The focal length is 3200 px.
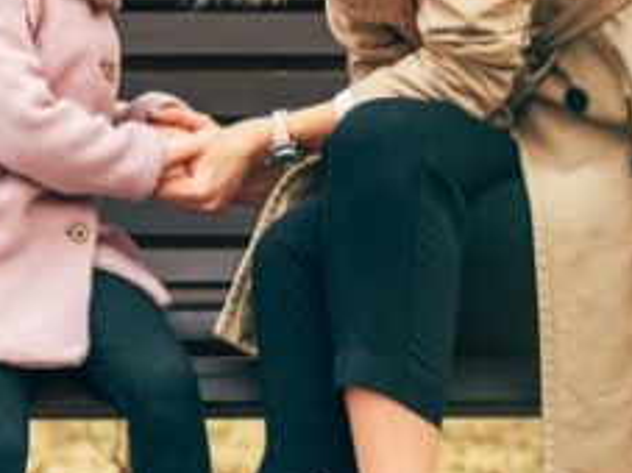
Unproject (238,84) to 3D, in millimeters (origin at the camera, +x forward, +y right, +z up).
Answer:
(4680, -114, 222)

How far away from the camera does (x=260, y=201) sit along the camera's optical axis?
4.12m

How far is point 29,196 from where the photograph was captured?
385 cm

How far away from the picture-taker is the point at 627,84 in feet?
12.6

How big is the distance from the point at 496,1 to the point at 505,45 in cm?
5

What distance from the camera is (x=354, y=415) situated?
11.9 feet

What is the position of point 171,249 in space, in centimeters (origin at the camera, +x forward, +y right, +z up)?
(456, -21, -2)

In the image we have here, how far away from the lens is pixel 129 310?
387 centimetres

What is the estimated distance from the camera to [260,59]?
470 centimetres

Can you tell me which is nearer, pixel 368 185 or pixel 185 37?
pixel 368 185

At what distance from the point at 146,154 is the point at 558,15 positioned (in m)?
0.53

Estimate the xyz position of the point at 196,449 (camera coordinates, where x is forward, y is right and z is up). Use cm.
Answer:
(379, -14, -25)

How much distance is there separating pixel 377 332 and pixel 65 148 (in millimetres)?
469

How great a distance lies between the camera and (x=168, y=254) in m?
4.54

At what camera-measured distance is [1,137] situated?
3.79 m

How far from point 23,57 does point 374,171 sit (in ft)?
1.58

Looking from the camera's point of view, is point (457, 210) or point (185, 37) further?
point (185, 37)

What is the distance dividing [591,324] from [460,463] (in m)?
2.94

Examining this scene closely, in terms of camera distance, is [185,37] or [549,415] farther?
[185,37]

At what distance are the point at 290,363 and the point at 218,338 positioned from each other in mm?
254

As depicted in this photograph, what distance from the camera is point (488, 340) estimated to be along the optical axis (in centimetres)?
382
